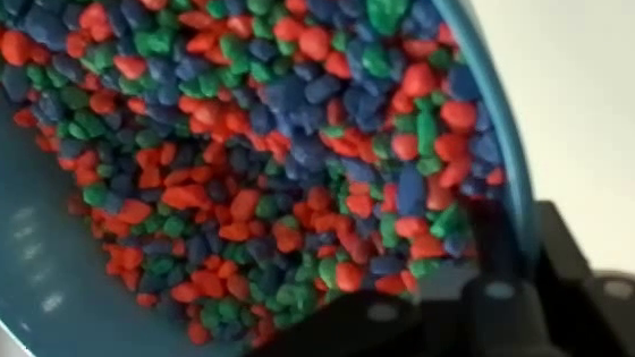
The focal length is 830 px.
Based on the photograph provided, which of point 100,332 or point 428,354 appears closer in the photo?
point 428,354

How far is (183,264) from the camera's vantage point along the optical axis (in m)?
0.234

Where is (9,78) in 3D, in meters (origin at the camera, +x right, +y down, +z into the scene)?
(-0.081, -0.026, 0.223)

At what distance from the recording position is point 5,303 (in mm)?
233

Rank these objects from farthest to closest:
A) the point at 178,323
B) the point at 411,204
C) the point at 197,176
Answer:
the point at 178,323, the point at 197,176, the point at 411,204

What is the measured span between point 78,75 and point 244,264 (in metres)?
0.065

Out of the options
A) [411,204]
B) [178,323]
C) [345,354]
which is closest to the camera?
[345,354]

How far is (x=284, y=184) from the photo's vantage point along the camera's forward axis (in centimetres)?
20.9

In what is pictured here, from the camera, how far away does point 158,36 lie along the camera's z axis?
0.197m

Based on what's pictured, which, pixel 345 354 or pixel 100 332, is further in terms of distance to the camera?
pixel 100 332

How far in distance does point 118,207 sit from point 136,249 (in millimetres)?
14

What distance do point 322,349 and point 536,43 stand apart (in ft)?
1.144

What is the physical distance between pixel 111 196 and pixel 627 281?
146mm

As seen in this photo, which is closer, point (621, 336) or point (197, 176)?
point (621, 336)

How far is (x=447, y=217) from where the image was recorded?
0.586ft

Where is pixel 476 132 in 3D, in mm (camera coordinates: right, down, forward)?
(32, -9, 167)

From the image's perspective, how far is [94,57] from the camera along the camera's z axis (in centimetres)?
20.8

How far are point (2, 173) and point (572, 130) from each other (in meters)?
0.303

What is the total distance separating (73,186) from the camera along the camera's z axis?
24.2cm

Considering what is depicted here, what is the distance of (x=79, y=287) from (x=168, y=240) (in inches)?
1.22

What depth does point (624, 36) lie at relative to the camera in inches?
15.70

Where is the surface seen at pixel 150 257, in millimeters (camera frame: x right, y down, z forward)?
(-47, 22, 237)

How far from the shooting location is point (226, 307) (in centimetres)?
22.9
